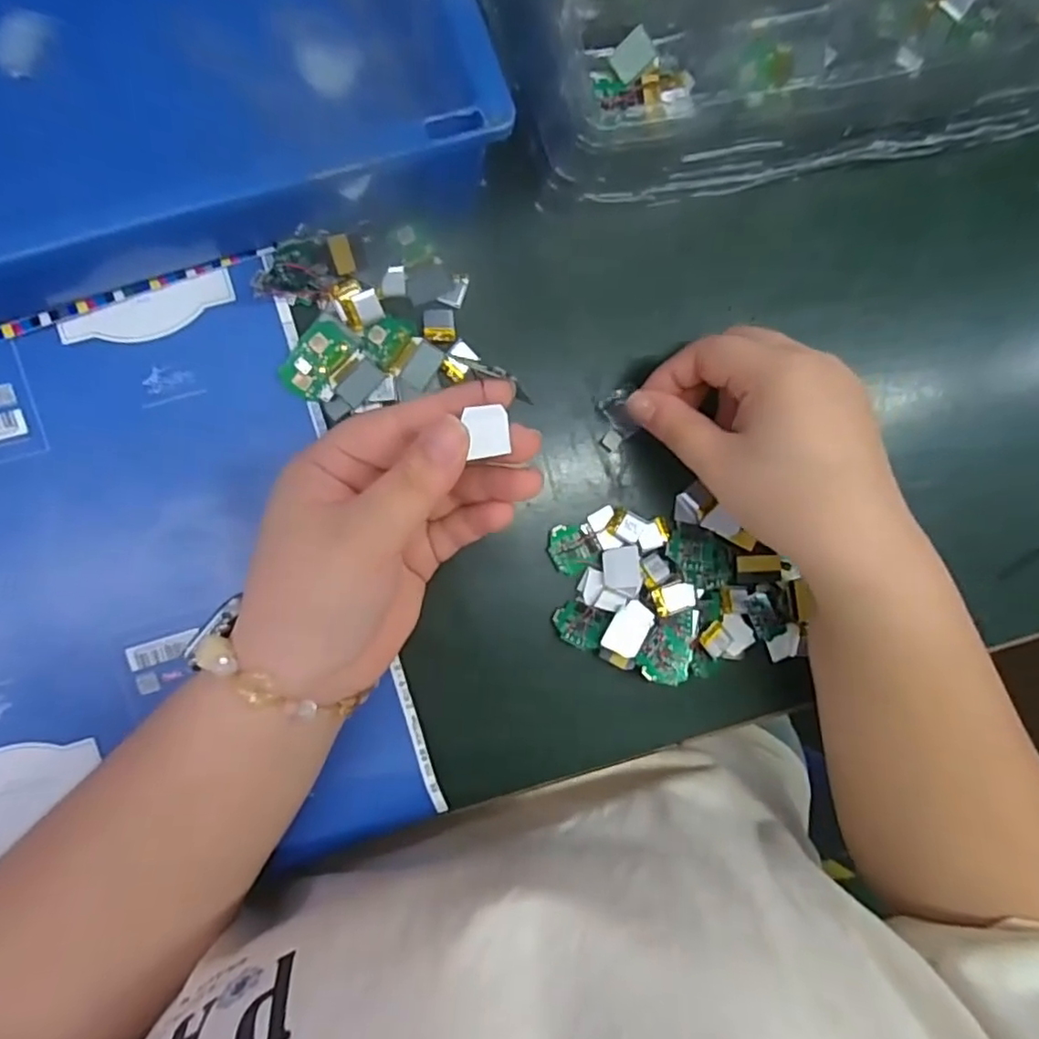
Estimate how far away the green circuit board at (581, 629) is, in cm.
31.6
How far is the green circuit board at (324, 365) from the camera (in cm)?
28.8
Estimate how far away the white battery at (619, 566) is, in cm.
31.7
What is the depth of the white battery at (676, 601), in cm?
31.6
